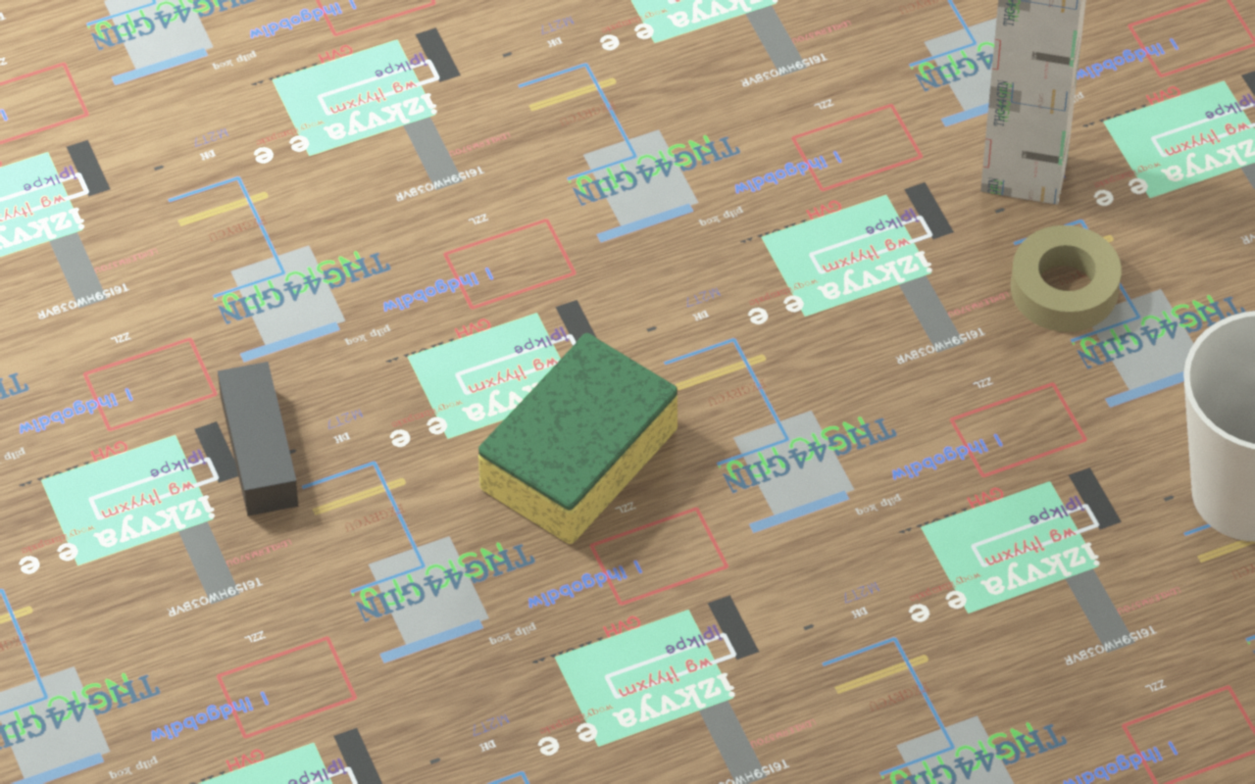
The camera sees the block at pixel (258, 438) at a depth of 2.69 metres.
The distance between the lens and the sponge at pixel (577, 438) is 2.67 metres.
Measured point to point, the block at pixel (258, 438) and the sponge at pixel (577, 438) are 0.17 metres apart.
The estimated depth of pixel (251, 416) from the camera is 2.70 metres.
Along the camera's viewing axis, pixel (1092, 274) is 2.78 metres out.
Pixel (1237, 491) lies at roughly 2.64 metres from the camera.
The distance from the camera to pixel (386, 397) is 2.74 metres.
